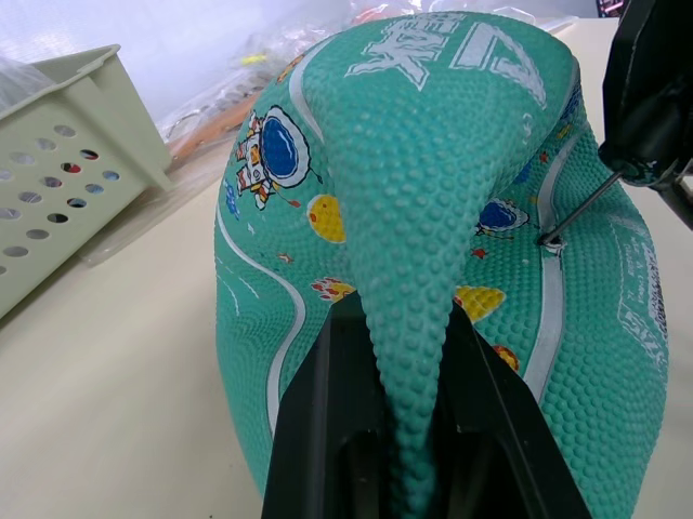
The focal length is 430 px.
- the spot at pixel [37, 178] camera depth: 30 cm
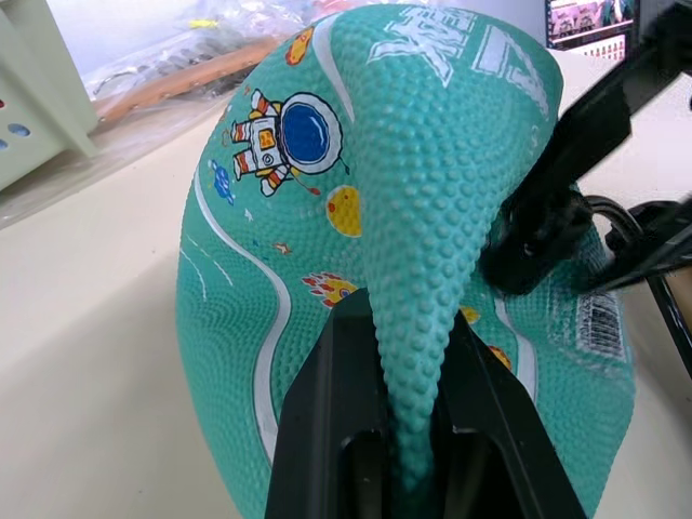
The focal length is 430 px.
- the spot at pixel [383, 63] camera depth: 8 cm
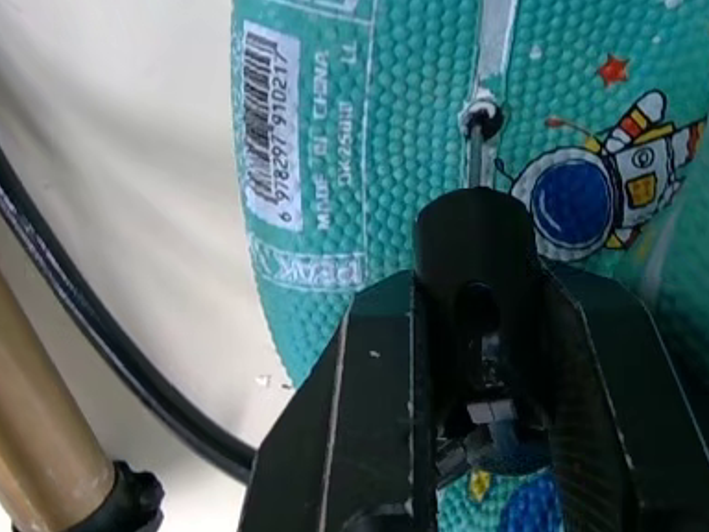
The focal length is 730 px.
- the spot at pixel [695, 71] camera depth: 10 cm
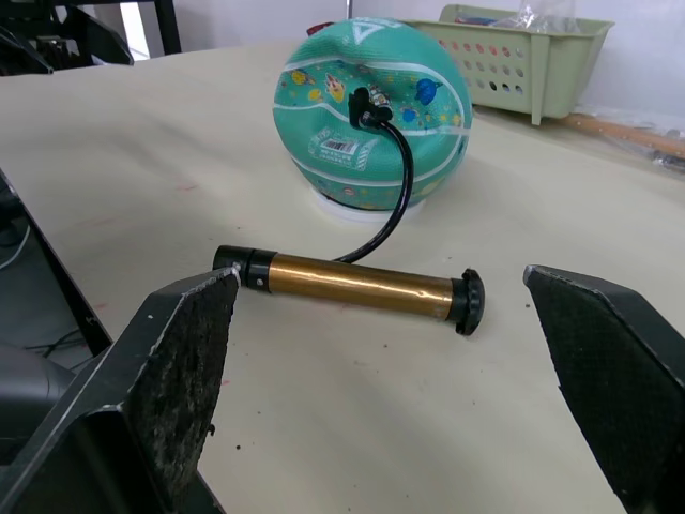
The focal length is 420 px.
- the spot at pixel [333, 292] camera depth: 30 cm
